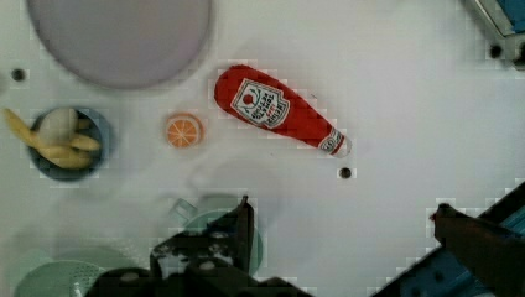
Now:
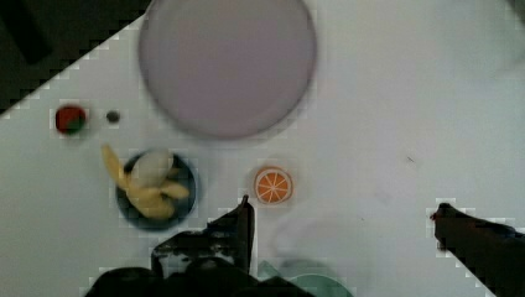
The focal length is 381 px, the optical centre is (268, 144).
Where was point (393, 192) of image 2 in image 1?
hidden
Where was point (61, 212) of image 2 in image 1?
hidden
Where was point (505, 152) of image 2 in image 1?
out of view
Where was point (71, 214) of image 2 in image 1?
hidden
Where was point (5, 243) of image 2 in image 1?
out of view
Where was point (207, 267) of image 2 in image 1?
on the gripper
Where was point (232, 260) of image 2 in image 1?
on the gripper
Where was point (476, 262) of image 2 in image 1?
on the gripper
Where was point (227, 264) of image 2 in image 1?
on the gripper
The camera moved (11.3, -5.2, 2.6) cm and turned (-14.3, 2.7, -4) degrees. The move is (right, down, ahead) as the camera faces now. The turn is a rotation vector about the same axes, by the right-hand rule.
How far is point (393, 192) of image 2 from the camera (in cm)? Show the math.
In image 1: hidden, so can't triangulate
Depth by eye ≈ 55.4 cm
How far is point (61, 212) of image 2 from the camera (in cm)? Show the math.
In image 1: hidden, so can't triangulate
Depth by eye ≈ 55.0 cm
